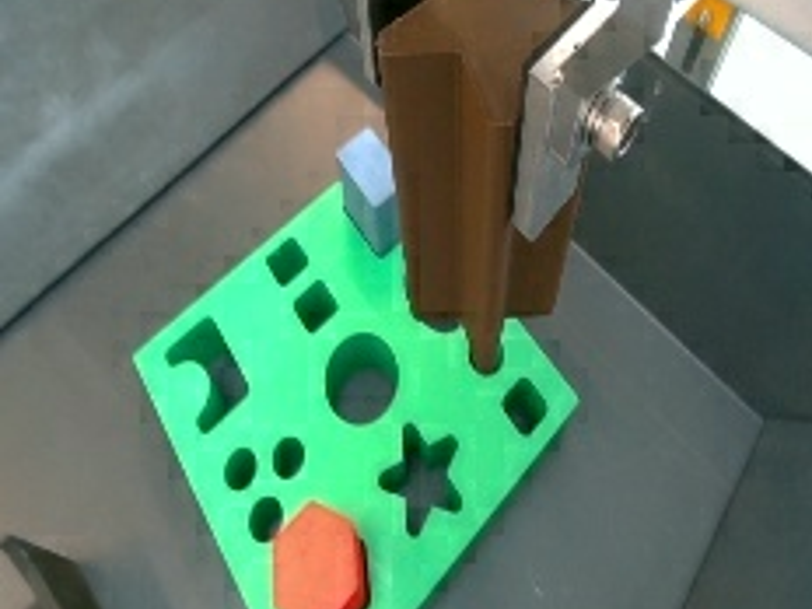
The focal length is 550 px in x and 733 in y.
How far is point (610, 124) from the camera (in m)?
0.101
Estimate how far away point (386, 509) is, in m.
0.355
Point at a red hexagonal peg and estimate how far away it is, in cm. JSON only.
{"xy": [323, 586], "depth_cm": 29.0}
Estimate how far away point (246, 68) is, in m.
0.553
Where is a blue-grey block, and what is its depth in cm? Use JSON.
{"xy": [365, 162], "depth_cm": 41.1}
